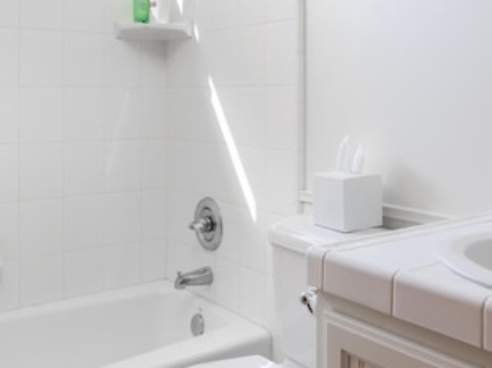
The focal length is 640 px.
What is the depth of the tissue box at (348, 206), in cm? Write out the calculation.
Opposite edges: (312, 202), (383, 202)
True size ~ 17.5 cm
Size in pixels = 383 - 312 = 71 px
Depth = focal length * true size / size in pixels = 640 * 17.5 / 71 = 157.7 cm
